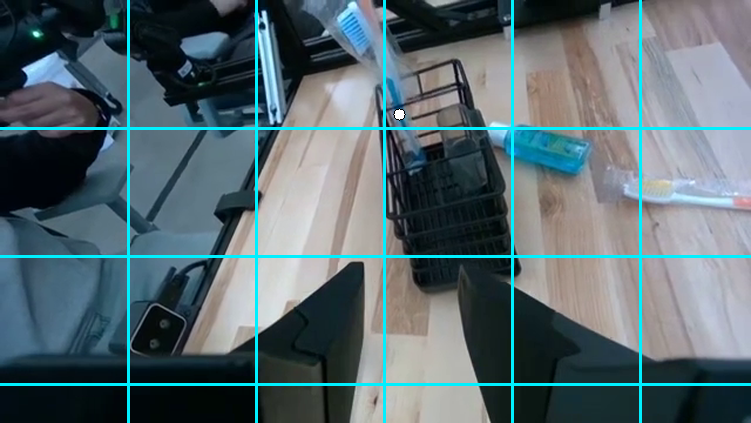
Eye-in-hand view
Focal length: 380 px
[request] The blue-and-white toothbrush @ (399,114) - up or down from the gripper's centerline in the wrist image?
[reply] Up.
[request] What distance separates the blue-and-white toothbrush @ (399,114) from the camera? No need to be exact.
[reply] ~313 mm.
